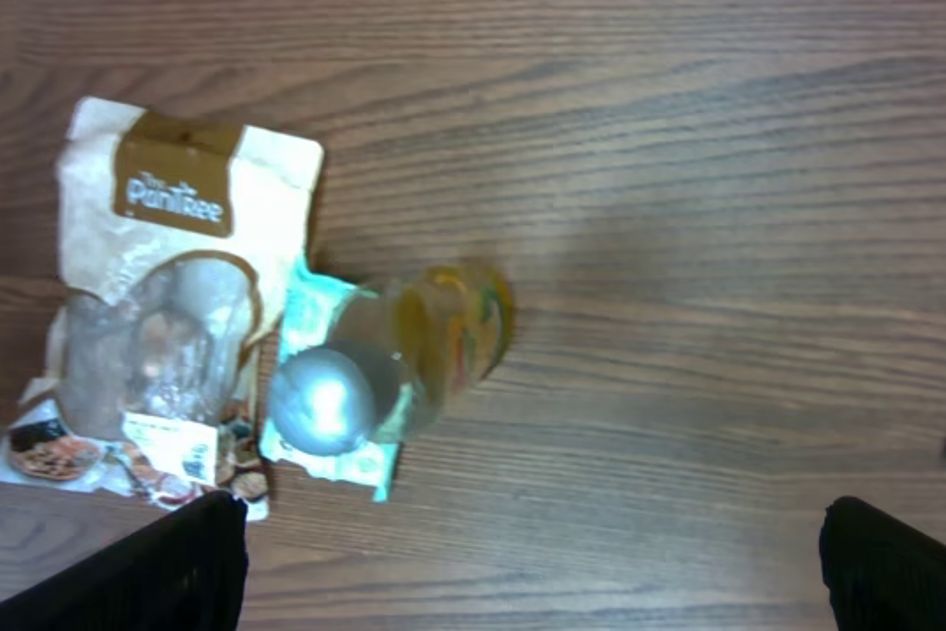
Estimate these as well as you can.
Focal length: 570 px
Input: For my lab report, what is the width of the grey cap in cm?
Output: 3.5cm
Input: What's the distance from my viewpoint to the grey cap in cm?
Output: 15.2cm
